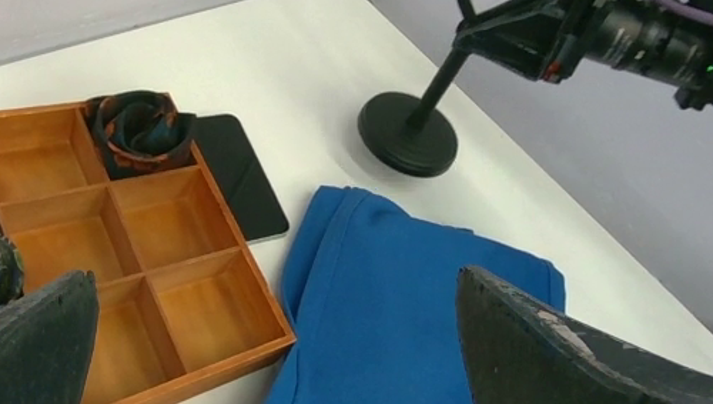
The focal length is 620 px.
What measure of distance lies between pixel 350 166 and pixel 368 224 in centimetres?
12.7

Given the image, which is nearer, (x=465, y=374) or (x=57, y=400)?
(x=57, y=400)

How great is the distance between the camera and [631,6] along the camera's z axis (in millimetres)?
518

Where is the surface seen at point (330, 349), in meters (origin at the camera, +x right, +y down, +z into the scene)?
(-0.023, 0.117, 0.493)

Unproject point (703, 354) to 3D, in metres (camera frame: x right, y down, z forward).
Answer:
(0.402, 0.179, 0.769)

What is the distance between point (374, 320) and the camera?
525 millimetres

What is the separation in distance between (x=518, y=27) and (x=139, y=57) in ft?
1.234

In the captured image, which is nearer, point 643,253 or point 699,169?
point 699,169

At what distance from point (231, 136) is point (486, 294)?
1.690 ft

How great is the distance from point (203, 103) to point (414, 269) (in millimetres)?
277

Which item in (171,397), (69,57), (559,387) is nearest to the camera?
(559,387)

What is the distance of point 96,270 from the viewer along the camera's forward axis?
470 mm

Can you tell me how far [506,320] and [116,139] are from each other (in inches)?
16.81

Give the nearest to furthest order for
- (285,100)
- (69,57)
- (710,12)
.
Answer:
(710,12) → (69,57) → (285,100)

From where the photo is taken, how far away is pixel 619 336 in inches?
28.33

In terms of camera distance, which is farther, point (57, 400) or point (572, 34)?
point (572, 34)

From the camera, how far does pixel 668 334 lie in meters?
0.761

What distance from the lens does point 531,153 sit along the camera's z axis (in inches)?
36.37

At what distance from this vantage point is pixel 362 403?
0.476 meters

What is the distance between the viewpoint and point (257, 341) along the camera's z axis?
49.3 centimetres

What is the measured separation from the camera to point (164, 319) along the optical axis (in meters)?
0.433

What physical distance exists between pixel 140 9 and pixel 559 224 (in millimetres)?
559

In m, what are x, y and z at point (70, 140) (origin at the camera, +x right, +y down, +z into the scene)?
(-0.253, -0.054, 0.518)
